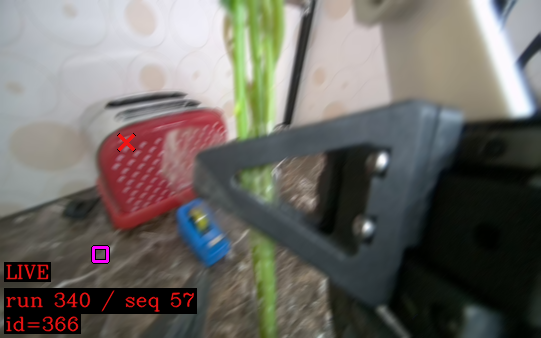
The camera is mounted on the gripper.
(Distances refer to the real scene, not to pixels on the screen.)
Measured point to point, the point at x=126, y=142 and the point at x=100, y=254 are 20.1 cm apart.
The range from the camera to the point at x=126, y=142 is 30.4 cm.
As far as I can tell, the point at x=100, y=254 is 33.9 cm from the camera.
